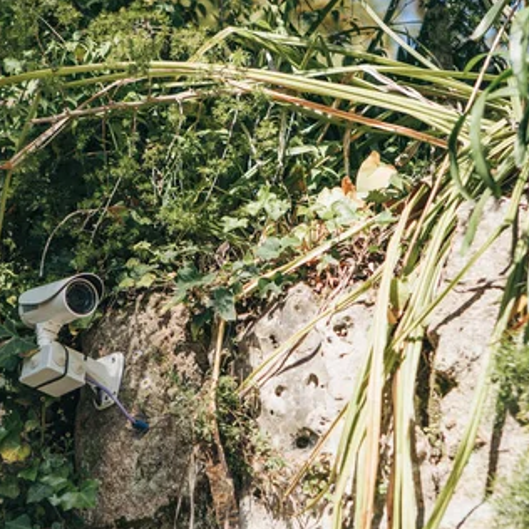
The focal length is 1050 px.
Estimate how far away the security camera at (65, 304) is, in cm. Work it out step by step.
Endpoints: (19, 316), (103, 288)
Actual size: about 24.1 cm
Size in pixels = sqrt((103 - 19)^2 + (316 - 288)^2) = 89 px
Depth = focal length * actual size / size in pixels = 1050 * 24.1 / 89 = 284.3 cm
